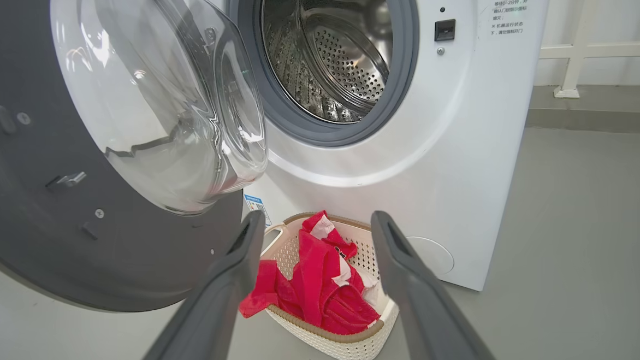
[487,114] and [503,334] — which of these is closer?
[487,114]

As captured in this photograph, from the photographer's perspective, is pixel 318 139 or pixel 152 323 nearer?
pixel 318 139

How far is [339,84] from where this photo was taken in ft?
2.871

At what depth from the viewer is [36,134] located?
15.9 cm

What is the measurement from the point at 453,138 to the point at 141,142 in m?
0.373

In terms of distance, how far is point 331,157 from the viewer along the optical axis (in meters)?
0.539

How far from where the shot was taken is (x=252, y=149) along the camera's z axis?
34.5 cm

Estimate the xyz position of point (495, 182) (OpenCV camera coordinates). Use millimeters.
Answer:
(246, 3, 385)

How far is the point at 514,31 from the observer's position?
29.0 cm

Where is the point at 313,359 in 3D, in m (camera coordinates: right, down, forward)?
(-0.014, 0.343, 0.488)

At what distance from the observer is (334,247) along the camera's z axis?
0.599 metres

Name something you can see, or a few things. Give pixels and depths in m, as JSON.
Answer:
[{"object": "white post", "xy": [573, 62], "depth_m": 1.003}]

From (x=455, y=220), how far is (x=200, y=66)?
0.436 metres

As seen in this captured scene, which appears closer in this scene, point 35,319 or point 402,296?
point 402,296

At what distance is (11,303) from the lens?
77.0 centimetres

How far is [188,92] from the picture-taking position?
27.7 cm

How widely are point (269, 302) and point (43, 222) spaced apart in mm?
350

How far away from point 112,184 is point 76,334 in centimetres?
75.6
